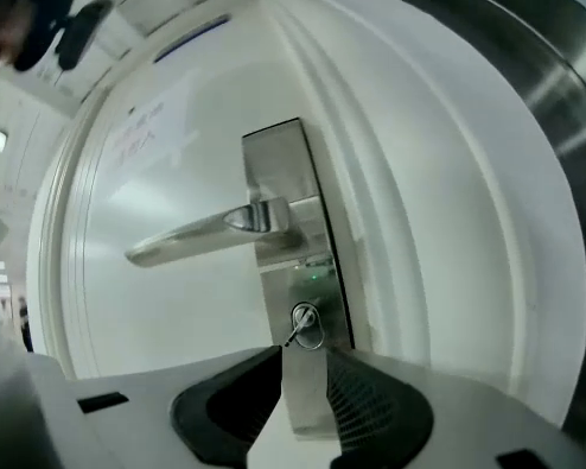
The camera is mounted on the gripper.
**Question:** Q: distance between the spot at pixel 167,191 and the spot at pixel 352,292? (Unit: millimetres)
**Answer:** 250

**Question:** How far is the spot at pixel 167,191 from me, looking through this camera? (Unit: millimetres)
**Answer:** 213

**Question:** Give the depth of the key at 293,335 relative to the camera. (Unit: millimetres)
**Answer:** 131

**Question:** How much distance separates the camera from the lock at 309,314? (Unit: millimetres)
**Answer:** 131

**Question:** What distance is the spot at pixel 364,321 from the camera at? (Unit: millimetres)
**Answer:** 126

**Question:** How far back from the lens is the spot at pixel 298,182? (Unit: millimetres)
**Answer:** 161

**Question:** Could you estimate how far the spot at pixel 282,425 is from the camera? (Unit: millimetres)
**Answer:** 120

